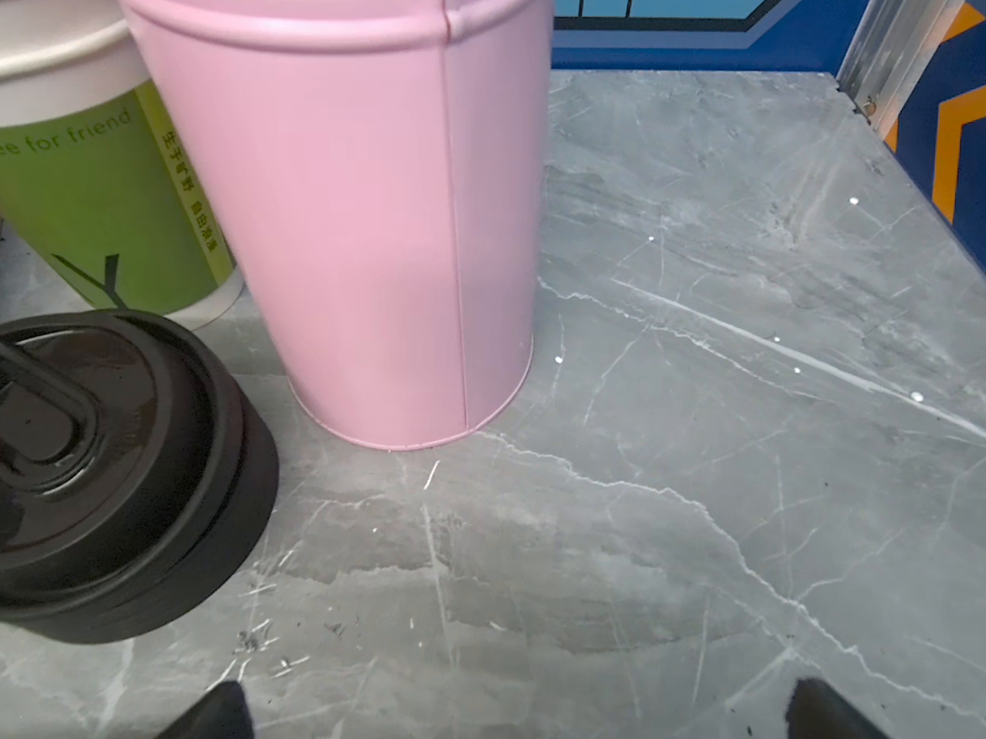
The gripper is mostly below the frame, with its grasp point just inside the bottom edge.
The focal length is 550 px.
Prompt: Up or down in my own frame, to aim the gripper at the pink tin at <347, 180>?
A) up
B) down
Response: A

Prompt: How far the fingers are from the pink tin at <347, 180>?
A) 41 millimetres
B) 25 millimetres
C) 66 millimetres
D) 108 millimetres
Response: D

